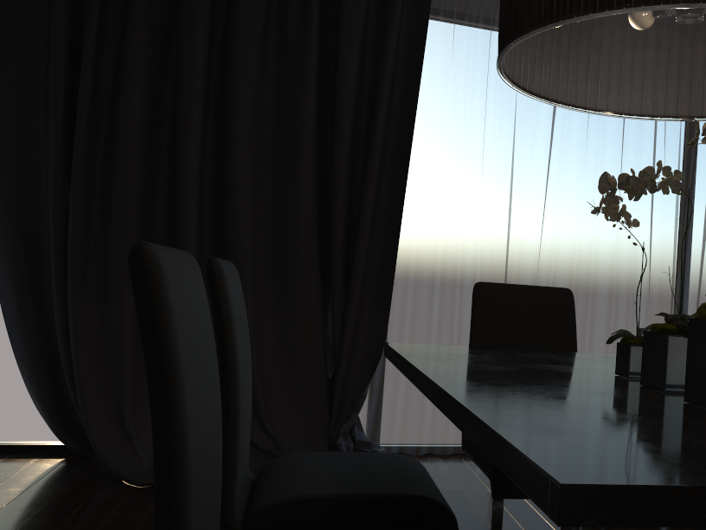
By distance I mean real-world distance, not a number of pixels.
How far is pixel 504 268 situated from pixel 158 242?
1.83m

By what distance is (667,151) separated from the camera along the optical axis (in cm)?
446

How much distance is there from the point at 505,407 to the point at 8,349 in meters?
3.41

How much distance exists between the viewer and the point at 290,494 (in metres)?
1.62

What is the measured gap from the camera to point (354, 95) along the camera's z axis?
394 cm

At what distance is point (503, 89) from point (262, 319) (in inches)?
73.2

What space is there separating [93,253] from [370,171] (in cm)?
136

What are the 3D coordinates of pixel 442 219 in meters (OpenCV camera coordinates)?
(0.50, -0.25, 4.23)

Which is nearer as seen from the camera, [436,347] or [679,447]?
[679,447]

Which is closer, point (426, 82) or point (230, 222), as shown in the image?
point (230, 222)

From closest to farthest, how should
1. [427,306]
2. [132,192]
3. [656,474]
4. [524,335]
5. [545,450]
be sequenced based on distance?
[656,474] → [545,450] → [524,335] → [132,192] → [427,306]

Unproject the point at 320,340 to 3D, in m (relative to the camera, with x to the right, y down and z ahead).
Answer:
(-0.16, 0.39, 3.97)

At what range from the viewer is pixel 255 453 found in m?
3.75

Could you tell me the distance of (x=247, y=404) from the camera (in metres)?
1.78

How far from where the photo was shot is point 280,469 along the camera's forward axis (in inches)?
72.8

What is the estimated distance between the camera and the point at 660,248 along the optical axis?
441cm

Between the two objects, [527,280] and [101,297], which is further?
[527,280]

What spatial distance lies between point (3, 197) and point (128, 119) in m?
0.66

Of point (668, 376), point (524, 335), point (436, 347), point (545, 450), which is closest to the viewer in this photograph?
point (545, 450)

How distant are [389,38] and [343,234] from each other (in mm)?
1036

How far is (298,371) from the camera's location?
3931 mm

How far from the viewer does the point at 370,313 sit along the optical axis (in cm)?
403

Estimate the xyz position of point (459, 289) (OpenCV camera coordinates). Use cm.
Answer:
(60, 14, 425)
